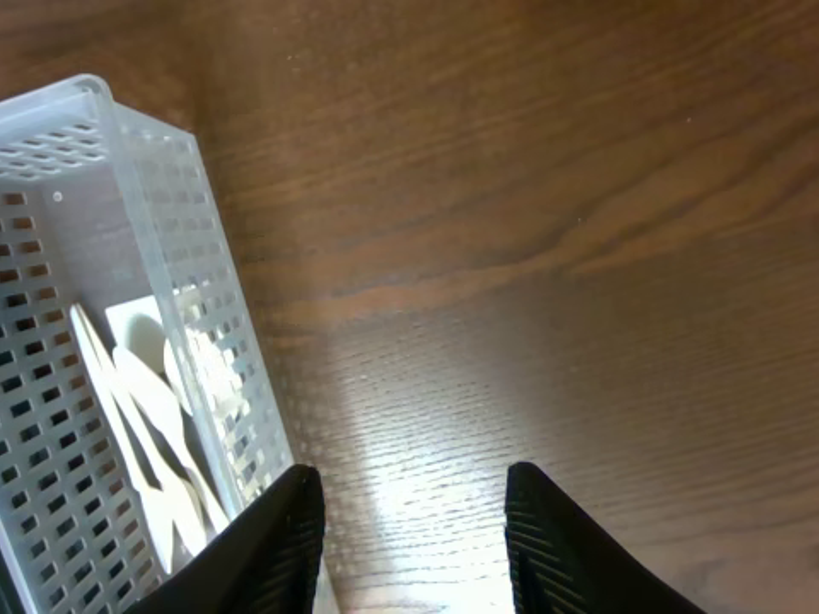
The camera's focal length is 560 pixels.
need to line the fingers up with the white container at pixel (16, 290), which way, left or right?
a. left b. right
a
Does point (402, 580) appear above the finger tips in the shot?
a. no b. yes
a
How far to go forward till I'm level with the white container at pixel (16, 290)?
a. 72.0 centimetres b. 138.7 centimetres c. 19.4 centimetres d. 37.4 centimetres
c
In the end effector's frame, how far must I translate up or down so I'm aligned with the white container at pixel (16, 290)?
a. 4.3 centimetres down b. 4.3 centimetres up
a
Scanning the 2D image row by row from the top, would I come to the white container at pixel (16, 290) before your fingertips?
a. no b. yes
b
